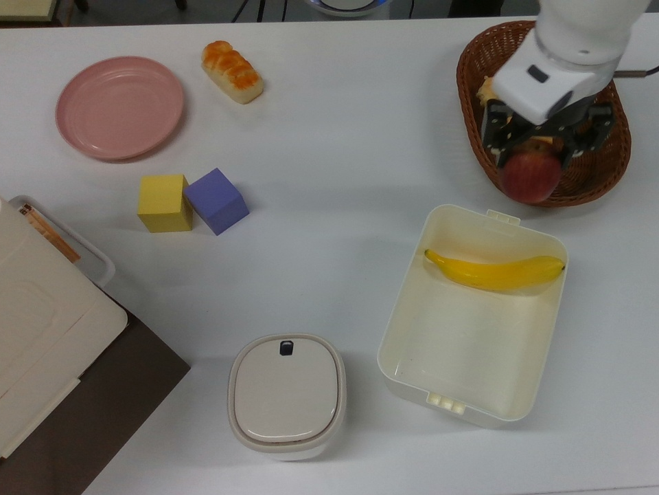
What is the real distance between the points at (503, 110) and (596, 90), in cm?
11.4
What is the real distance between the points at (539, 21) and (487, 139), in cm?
17.1
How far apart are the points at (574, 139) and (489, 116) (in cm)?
10.4
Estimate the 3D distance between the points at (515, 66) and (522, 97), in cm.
3.3
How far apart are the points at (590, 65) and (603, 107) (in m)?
0.142
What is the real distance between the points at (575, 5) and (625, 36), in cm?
6.9
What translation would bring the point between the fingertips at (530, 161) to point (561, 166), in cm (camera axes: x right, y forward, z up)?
3.7, -0.7, -0.7
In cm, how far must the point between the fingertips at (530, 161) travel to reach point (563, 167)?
4.0
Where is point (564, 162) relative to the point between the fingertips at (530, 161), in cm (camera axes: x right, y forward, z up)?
3.7, -2.0, -0.4
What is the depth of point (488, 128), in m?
0.700
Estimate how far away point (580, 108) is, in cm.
63.0
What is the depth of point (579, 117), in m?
0.645
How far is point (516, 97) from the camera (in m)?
0.575
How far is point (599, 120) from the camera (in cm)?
69.0
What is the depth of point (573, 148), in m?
0.728
